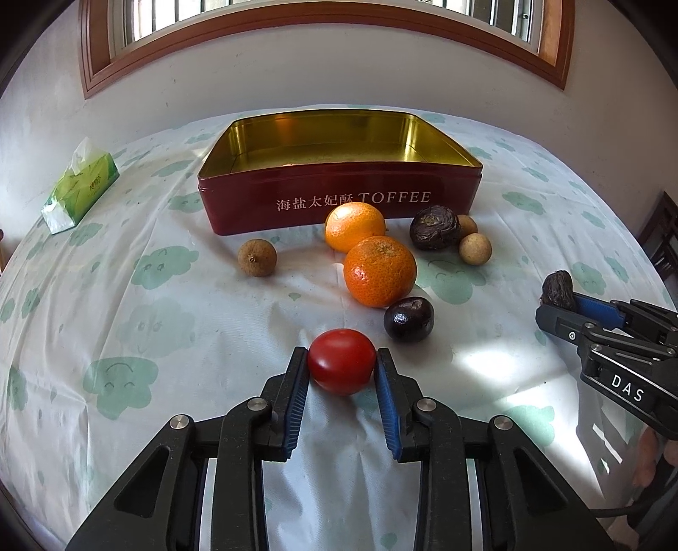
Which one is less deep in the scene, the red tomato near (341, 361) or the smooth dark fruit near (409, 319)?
red tomato
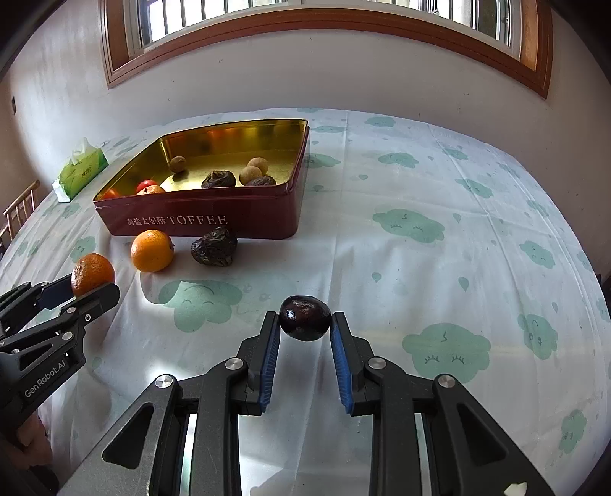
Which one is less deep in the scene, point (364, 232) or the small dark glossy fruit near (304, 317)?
small dark glossy fruit near (304, 317)
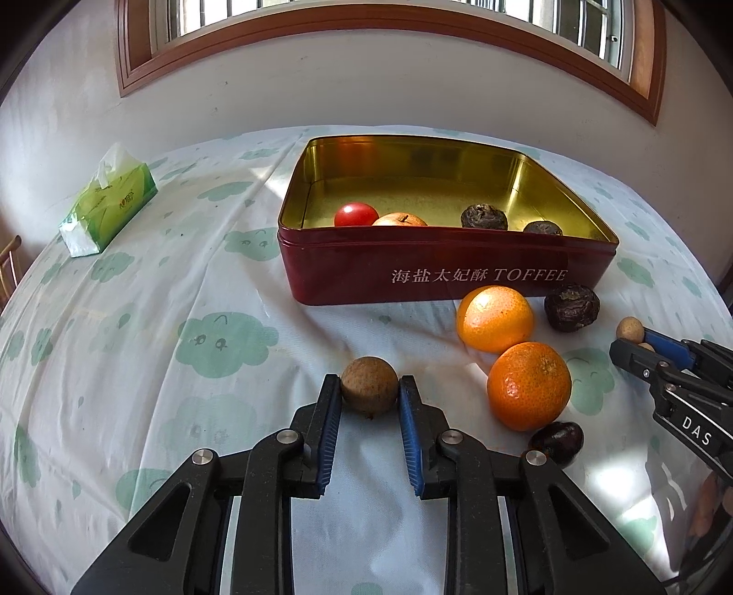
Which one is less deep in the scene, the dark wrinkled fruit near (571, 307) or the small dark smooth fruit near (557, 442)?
small dark smooth fruit
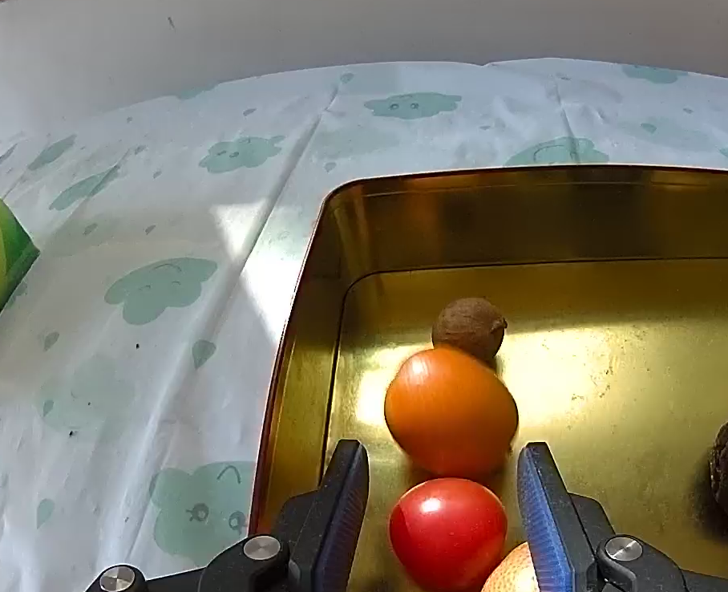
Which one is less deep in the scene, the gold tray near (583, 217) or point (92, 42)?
gold tray near (583, 217)
